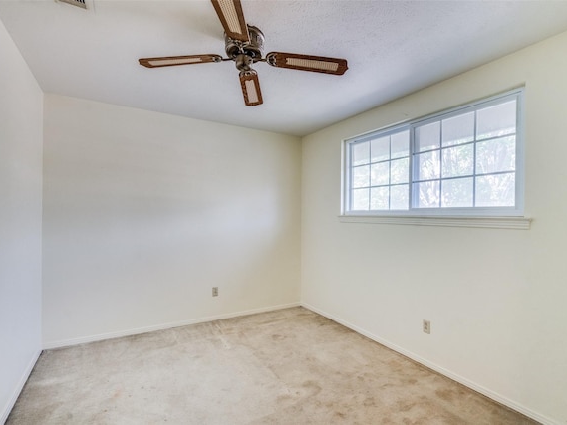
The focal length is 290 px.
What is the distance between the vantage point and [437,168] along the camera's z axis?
8.02ft

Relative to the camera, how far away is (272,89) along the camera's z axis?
253 centimetres

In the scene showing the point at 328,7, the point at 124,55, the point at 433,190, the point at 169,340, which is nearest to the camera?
the point at 328,7

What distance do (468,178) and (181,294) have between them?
10.1 feet

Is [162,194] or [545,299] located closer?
[545,299]

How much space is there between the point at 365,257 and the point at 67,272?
2.94m

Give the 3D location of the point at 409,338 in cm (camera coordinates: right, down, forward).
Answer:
(113, 114, 259)

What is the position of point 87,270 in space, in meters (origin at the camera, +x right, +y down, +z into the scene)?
(-1.92, 0.57, 2.92)

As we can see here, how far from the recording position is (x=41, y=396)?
2057 millimetres

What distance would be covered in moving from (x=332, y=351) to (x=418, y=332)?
2.56ft

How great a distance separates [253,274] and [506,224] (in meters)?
2.77

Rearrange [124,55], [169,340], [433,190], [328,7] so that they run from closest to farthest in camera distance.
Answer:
[328,7]
[124,55]
[433,190]
[169,340]

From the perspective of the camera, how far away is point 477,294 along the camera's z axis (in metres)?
2.10

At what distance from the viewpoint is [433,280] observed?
2.40 m

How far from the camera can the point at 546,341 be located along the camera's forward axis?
5.70 feet

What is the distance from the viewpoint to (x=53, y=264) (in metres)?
2.78

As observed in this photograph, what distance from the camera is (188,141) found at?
3405mm

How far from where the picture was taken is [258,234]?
386 cm

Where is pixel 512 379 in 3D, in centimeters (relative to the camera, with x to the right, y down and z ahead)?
(152, 111, 189)

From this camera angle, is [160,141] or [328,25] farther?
[160,141]

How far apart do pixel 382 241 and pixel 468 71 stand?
1.59 m

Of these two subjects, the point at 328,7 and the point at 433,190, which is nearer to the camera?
the point at 328,7

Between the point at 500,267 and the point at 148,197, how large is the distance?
3.24 m
